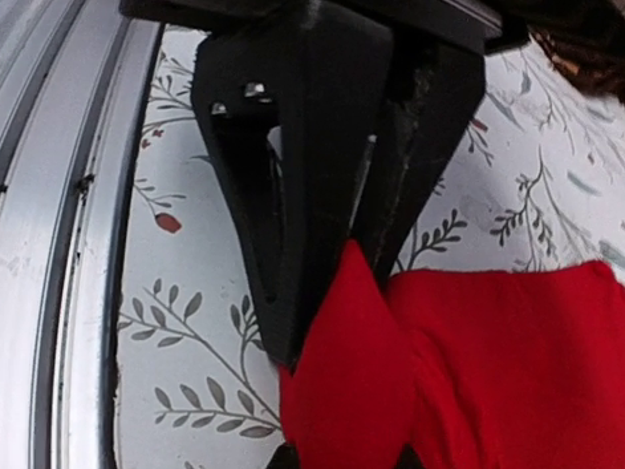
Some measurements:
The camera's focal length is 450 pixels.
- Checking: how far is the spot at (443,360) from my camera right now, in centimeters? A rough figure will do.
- The depth is 12 centimeters.
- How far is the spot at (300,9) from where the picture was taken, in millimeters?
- The depth is 71 millimeters.
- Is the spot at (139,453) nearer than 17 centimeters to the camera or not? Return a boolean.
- true
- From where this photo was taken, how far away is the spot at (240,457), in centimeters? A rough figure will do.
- Around 10 centimeters.
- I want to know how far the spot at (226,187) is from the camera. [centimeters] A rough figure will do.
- 11 centimeters from the camera.
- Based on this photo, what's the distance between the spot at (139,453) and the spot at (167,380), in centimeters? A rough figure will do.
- About 2 centimeters apart.
